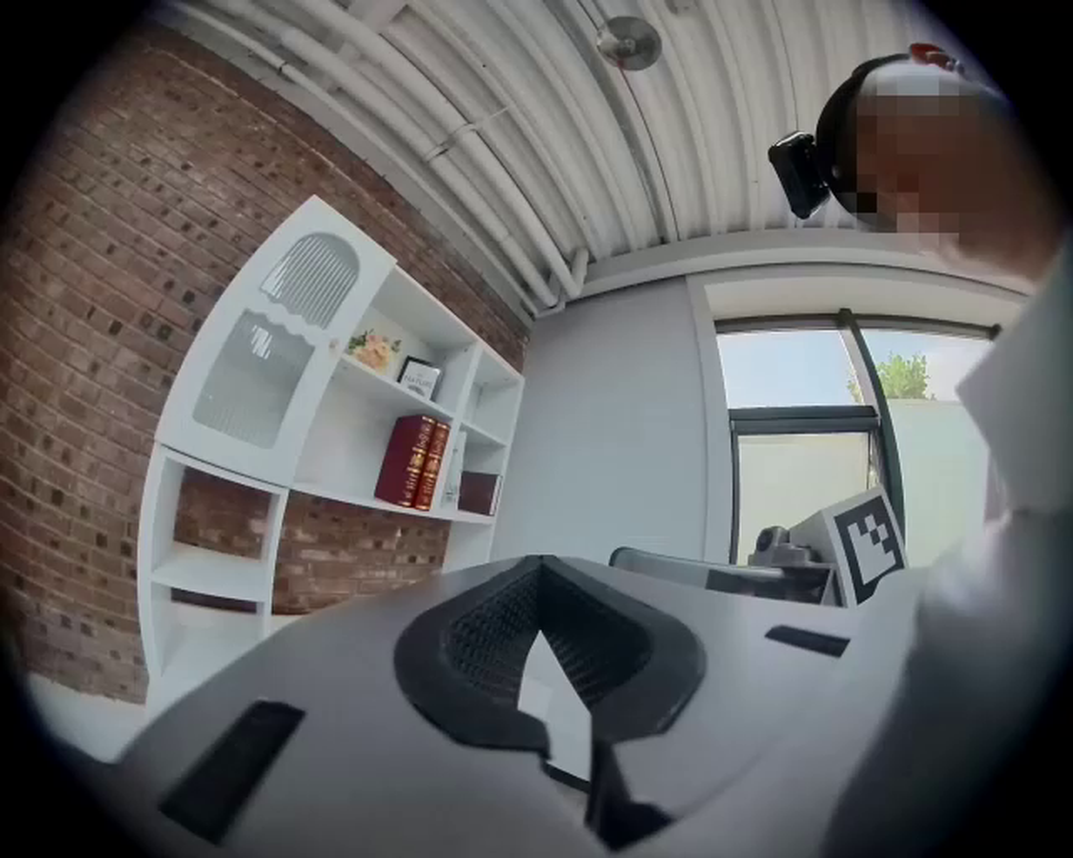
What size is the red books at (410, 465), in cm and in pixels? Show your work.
Real size ≈ 26.4 cm
Edges: (400, 505), (424, 415)
Size in the image = √((424 - 400)² + (505 - 415)²) = 93 px
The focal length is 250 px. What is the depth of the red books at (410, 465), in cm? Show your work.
Distance = focal length × real size / size in the image = 250 × 26.4 / 93 = 71.0 cm
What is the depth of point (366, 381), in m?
0.62
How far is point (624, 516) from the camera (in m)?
1.00
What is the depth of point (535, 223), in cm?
97.1
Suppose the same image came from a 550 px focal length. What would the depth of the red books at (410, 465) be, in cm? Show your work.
Distance = focal length × real size / size in the image = 550 × 26.4 / 93 = 156.1 cm
